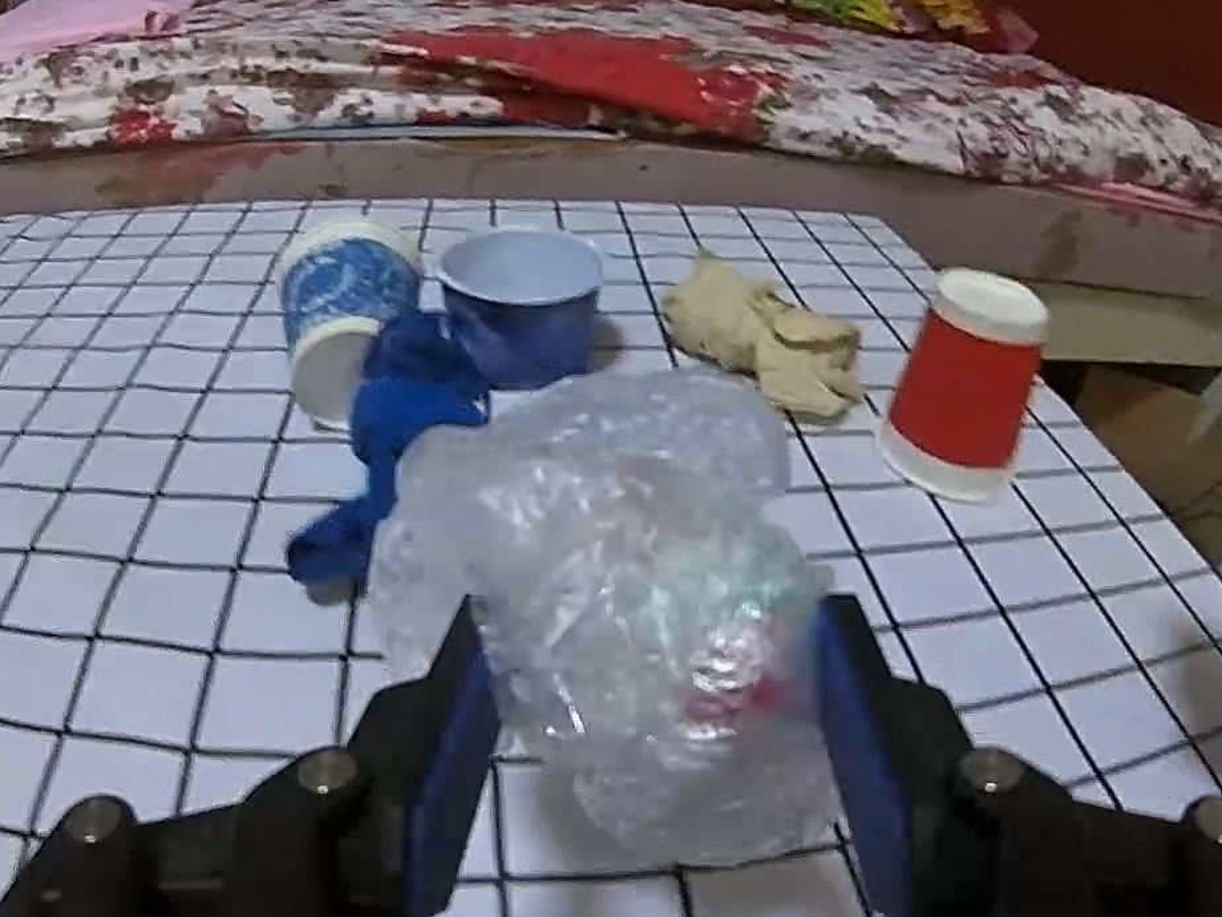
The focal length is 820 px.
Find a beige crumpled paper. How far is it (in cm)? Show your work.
Pixel: (764, 328)
Edges: (665, 291), (858, 390)
Apparent size = √((858 − 665)² + (390 − 291)²) = 217 px
True size ≈ 10.7 cm
Depth = focal length × true size / apparent size = 820 × 10.7 / 217 = 40.4 cm
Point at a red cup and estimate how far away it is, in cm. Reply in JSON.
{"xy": [966, 382], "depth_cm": 31.4}
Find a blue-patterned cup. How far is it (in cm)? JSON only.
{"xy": [340, 318], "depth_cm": 30.9}
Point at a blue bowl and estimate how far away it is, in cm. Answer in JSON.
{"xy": [520, 303], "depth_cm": 34.1}
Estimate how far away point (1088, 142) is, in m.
0.752
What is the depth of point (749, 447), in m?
0.125
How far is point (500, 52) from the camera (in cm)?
60.8
